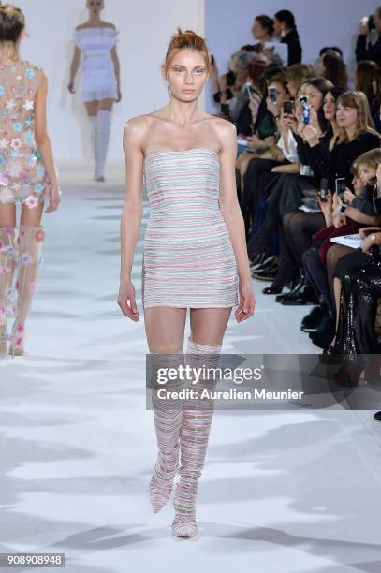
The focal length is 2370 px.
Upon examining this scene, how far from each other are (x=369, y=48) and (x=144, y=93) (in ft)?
34.9

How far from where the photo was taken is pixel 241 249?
5.84 meters

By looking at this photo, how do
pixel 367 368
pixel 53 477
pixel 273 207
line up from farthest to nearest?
pixel 273 207 > pixel 367 368 > pixel 53 477

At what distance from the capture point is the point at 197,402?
5.83 metres

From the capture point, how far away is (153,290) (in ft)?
18.8

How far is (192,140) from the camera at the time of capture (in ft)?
18.8

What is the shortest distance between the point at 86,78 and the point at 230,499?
18958 millimetres

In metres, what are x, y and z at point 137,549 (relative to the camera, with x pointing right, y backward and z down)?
(-0.13, -5.78, 0.64)

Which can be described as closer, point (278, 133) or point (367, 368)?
point (367, 368)

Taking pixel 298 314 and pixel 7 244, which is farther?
pixel 298 314

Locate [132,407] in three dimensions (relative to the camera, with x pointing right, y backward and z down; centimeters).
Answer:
(-20, -834, 43)

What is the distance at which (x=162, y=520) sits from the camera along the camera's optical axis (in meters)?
6.16

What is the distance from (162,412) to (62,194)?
16.3 metres

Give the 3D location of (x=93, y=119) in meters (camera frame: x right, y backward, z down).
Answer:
(-1.08, -26.23, -1.85)

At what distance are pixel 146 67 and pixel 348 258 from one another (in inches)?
766

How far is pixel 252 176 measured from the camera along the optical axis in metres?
14.3

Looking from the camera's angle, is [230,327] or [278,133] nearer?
[230,327]

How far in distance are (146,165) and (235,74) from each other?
13.8 metres

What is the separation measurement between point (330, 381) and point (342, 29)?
40.3 ft

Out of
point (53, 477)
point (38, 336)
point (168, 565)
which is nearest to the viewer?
point (168, 565)

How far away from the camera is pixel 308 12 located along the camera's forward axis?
68.2ft

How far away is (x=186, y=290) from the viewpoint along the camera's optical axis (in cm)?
566

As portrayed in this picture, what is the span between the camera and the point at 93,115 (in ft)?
86.3
